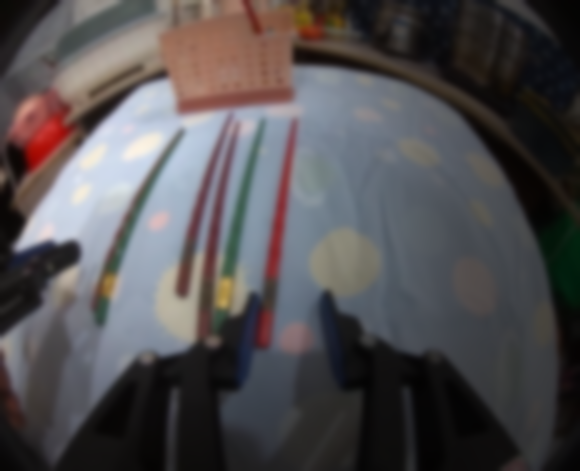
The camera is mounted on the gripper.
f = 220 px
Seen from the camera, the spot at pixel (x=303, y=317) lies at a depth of twelve centimetres.
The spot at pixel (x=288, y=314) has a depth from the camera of twelve centimetres.
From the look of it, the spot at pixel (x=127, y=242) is fifteen centimetres from the camera.
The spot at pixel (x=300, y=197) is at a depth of seventeen centimetres.
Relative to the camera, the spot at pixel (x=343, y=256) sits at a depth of fourteen centimetres.
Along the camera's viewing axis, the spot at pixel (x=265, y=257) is fourteen centimetres out.
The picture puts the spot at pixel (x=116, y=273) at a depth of thirteen centimetres.
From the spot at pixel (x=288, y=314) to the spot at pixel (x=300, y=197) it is nine centimetres.
